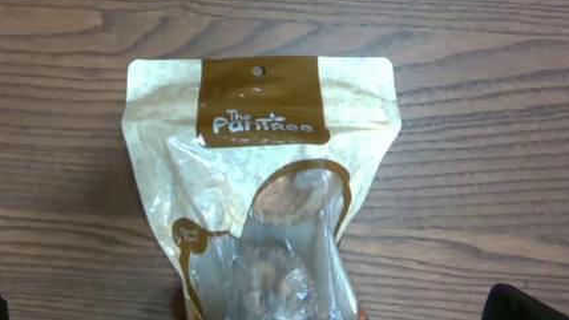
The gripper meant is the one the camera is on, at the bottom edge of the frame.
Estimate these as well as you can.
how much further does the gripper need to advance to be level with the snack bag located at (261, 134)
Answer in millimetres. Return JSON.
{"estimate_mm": 138}

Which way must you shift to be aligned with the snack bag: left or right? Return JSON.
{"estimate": "right"}

